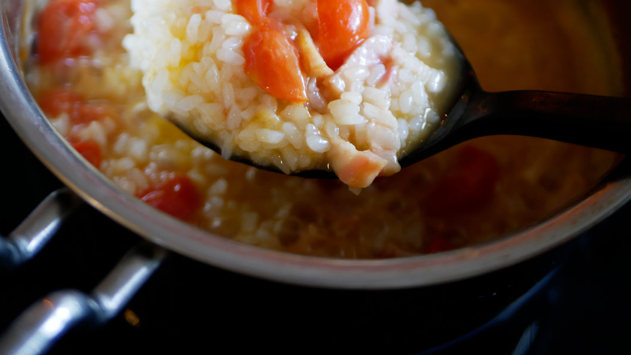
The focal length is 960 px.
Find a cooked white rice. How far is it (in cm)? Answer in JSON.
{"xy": [336, 102], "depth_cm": 21.9}
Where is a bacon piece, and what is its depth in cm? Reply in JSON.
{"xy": [354, 164], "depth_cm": 21.4}
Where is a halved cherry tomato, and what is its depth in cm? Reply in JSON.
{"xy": [338, 21], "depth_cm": 22.4}
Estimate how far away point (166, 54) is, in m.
0.236
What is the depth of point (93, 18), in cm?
26.8
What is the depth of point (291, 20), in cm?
23.0
